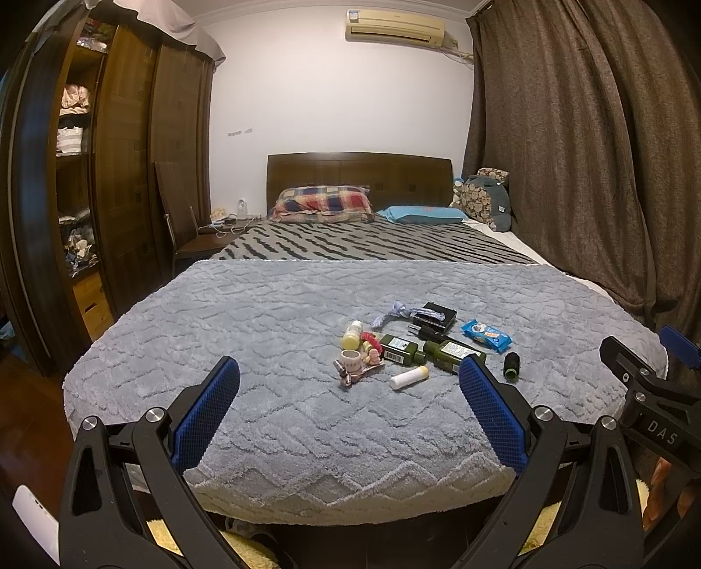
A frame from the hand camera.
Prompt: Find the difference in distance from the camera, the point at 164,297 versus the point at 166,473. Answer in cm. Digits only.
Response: 57.2

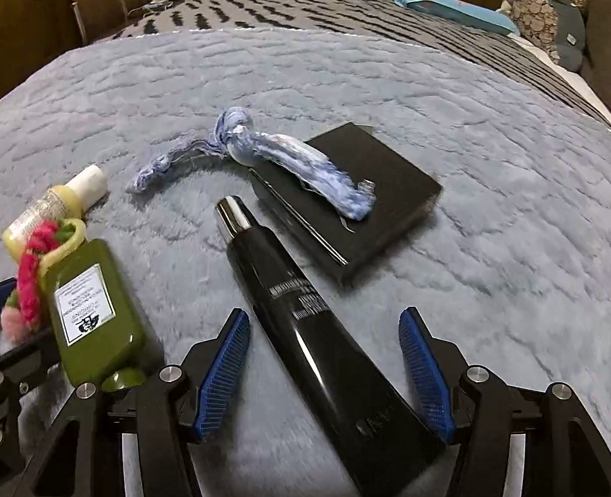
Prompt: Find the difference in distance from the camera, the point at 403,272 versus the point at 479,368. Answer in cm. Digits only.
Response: 6.9

